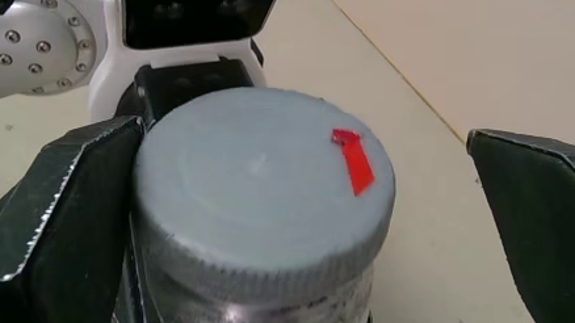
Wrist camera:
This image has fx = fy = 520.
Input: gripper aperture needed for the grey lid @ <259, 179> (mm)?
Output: The grey lid @ <259, 179>: about 43 mm.
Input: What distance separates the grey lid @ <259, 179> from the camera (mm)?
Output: Roughly 88 mm from the viewpoint.
